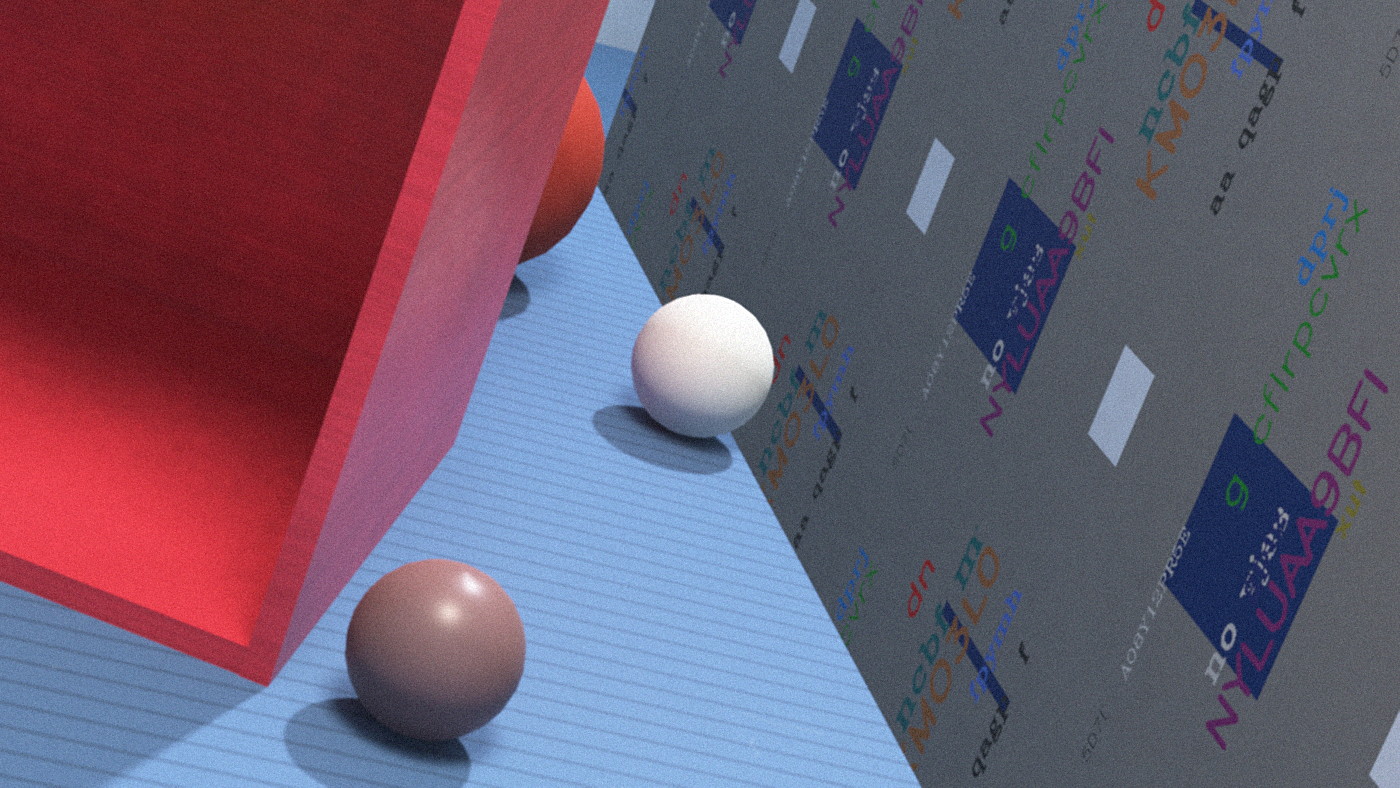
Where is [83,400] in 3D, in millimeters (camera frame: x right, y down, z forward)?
(-142, 2, 678)

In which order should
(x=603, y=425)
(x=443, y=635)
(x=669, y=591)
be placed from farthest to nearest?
(x=603, y=425)
(x=669, y=591)
(x=443, y=635)

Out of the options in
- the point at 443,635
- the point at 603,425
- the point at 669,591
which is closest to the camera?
the point at 443,635

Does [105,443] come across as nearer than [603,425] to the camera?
Yes

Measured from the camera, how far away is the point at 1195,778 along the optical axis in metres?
1.133

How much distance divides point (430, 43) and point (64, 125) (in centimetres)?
9.8

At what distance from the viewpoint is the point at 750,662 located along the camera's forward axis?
0.689m

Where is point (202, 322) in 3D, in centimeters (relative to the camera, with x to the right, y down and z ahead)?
(-12.7, -1.8, 75.4)

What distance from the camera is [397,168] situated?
0.737 metres

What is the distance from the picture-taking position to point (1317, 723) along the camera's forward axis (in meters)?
1.061

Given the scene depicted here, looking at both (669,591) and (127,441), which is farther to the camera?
(669,591)

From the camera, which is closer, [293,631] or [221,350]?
[293,631]

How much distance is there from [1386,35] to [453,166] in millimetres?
659

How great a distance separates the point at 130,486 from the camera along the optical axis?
642 millimetres

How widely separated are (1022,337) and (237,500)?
78.0 cm

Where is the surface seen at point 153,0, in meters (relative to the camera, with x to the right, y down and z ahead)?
(-0.136, -0.098, 0.734)

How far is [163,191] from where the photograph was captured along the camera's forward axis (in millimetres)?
747

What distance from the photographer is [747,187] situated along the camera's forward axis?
1846 mm

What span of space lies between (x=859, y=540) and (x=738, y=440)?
233 millimetres

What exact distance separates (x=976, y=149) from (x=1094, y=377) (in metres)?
0.232

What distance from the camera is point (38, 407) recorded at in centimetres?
66.5

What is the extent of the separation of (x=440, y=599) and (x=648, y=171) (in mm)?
1505

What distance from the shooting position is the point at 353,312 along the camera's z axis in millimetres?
749
